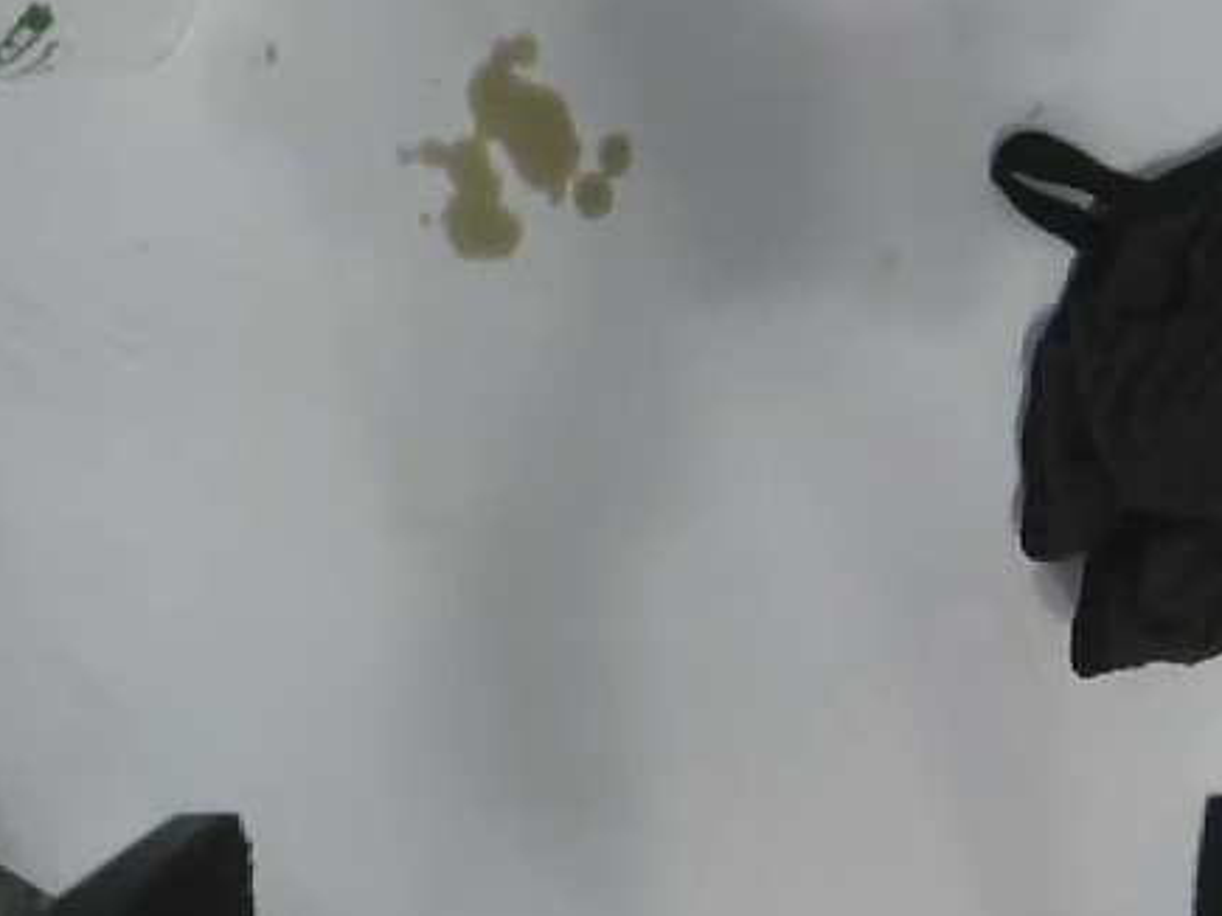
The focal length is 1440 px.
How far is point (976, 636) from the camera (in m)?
0.32
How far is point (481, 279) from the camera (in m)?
0.35
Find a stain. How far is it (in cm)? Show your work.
Pixel: (523, 122)
Opposite edges: (443, 230), (572, 108)
Size in the image = √((572 − 443)² + (230 − 108)²) = 178 px
True size ≈ 4.4 cm
Depth = focal length × true size / size in the image = 1440 × 4.4 / 178 = 35.6 cm
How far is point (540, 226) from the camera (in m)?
0.34
